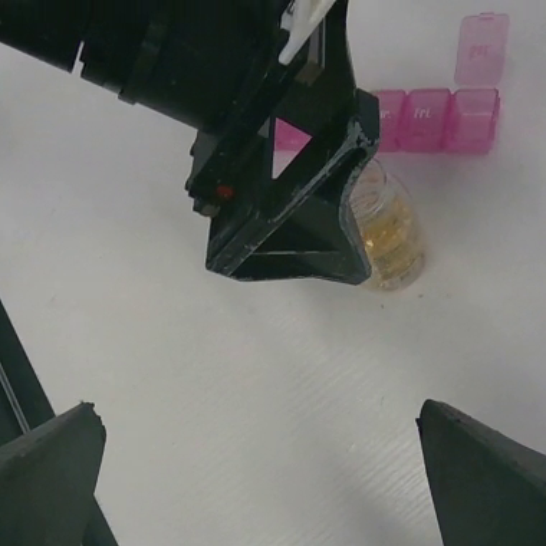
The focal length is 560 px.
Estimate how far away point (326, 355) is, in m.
0.357
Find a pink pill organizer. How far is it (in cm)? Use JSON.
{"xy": [426, 121], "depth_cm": 35.0}
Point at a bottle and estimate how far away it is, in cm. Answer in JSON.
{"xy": [381, 204], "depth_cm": 27.8}
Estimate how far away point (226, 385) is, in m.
0.379
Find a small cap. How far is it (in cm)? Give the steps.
Pixel: (483, 32)
Opposite edges: (458, 47), (505, 52)
Span in pixels = √((505 - 458)² + (52 - 47)²) = 47 px
Real span ≈ 2.8 cm
Depth = focal length · real span / span in pixels = 560 · 2.8 / 47 = 33.4 cm
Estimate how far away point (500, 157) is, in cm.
34.8
